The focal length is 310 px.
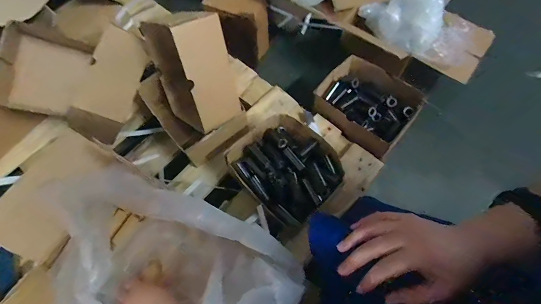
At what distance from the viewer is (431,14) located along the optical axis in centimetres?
75.7

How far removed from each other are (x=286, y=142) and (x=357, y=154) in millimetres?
175

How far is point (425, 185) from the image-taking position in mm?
622

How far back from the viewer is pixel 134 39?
0.651 meters

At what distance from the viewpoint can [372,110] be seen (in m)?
0.677

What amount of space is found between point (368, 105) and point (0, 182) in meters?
0.692

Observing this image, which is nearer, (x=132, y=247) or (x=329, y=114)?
(x=132, y=247)

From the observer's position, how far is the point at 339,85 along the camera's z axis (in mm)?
744

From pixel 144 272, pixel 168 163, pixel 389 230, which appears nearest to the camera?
pixel 389 230

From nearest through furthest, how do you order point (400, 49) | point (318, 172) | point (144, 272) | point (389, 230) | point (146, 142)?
point (389, 230), point (144, 272), point (318, 172), point (146, 142), point (400, 49)

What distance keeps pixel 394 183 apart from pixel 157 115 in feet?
1.672

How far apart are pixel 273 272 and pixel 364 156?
38.9 centimetres

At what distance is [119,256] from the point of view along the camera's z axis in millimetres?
491

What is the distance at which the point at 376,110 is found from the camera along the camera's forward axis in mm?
682

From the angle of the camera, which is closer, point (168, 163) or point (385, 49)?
point (168, 163)

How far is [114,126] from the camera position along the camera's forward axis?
587 millimetres

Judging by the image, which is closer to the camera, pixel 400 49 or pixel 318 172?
pixel 318 172

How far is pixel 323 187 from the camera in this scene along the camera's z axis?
1.810 feet

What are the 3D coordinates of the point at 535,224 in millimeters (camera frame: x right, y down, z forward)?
(260, 72, 301)

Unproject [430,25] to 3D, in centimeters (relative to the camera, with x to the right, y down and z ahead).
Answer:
(40.7, -32.3, 78.2)

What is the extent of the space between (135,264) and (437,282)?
1.421ft

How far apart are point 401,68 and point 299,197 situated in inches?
19.24

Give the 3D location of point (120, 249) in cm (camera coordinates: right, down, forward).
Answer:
(-24.2, 15.8, 49.7)
